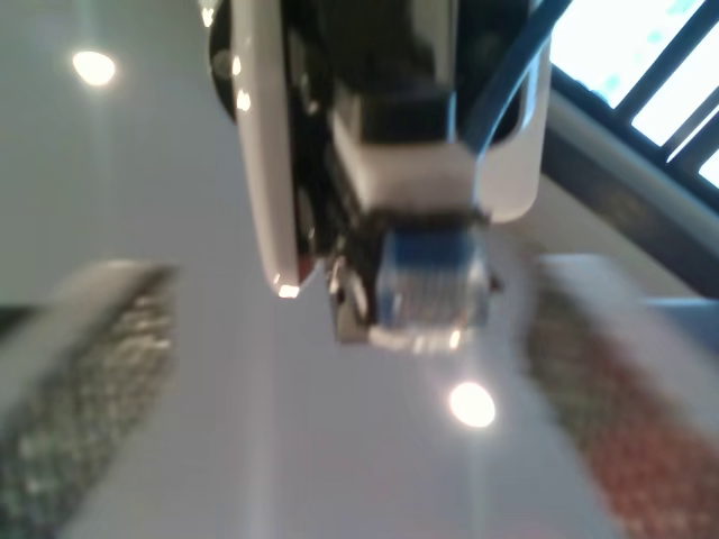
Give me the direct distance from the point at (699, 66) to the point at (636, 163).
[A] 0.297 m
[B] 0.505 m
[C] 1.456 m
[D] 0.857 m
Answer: B
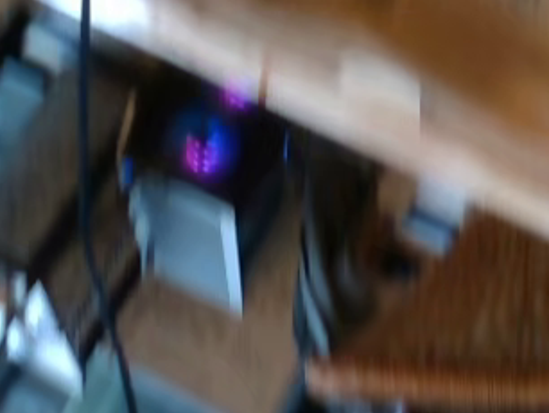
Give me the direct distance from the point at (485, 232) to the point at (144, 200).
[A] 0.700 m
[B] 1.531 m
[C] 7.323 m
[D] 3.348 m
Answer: A
